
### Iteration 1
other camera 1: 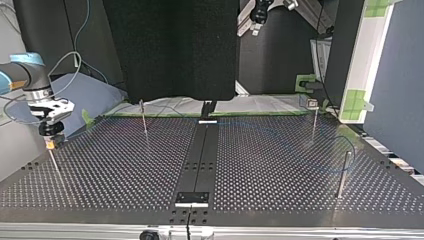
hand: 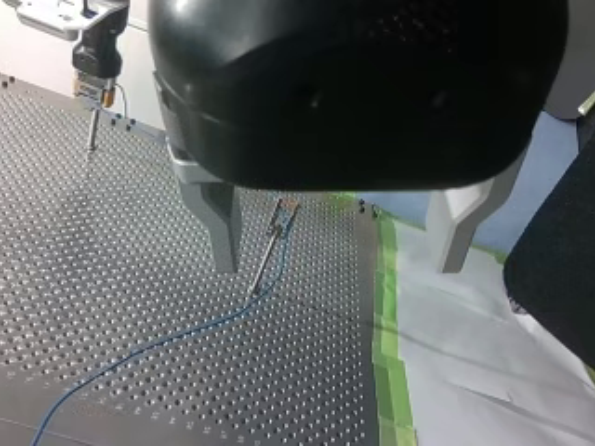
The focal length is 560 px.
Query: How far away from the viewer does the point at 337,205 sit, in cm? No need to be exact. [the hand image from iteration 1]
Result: 116 cm
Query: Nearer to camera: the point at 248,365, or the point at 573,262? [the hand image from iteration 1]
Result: the point at 248,365

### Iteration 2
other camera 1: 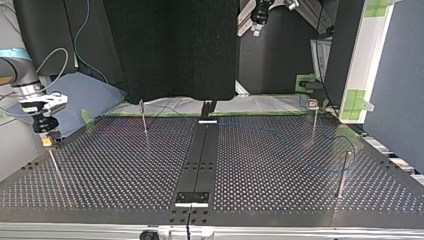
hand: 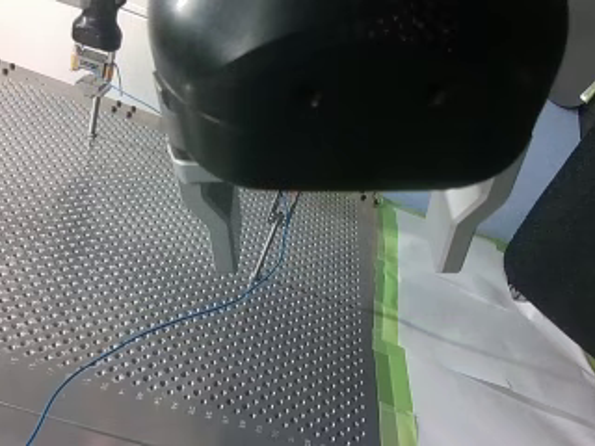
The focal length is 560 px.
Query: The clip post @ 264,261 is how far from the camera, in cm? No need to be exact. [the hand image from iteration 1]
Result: 83 cm
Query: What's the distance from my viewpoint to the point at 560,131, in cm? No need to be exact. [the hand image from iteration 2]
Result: 150 cm
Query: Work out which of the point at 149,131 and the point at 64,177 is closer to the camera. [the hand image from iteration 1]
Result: the point at 64,177
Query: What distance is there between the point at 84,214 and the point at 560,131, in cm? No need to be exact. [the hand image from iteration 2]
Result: 122 cm
